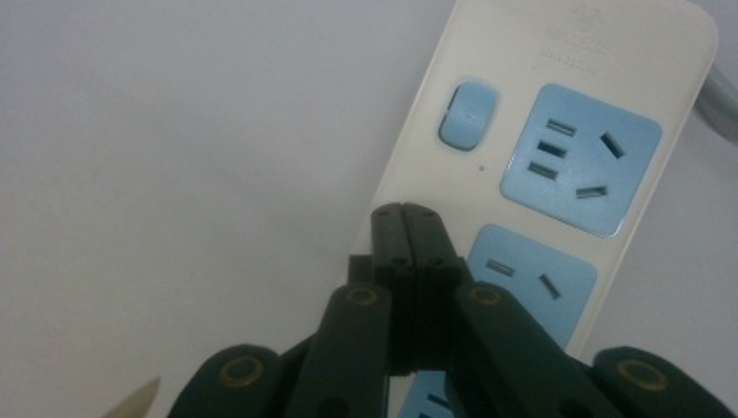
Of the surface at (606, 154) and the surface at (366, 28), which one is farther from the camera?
Of the surface at (366, 28) and the surface at (606, 154), the one with the larger depth is the surface at (366, 28).
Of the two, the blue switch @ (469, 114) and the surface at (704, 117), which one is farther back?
Between the blue switch @ (469, 114) and the surface at (704, 117), the object deeper in the scene is the surface at (704, 117).
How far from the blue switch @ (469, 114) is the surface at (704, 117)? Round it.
The actual distance between the surface at (704, 117) and the blue switch @ (469, 114) is close to 9 cm.
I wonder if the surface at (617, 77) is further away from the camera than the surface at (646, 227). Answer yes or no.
no
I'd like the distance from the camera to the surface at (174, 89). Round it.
From the look of it, the surface at (174, 89) is 15 cm from the camera.
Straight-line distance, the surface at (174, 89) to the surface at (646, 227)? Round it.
The Euclidean distance from the surface at (174, 89) to the surface at (646, 227) measures 18 cm.
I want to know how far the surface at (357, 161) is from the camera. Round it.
In camera coordinates, the surface at (357, 161) has a depth of 14 cm.
